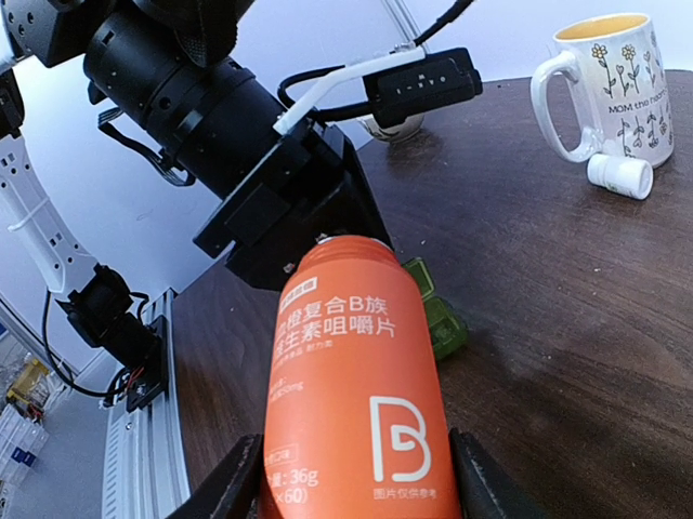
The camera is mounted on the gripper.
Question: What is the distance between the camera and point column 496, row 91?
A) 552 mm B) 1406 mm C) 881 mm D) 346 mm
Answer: A

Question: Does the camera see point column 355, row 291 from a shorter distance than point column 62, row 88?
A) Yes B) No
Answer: A

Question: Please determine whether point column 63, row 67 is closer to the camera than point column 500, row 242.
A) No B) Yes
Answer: A

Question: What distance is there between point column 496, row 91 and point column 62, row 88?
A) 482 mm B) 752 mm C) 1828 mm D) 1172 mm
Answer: B

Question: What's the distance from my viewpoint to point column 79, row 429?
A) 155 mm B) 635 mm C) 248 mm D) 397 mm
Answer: D

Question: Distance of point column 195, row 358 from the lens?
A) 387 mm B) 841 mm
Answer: A

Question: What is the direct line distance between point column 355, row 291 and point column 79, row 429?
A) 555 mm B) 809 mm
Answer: A

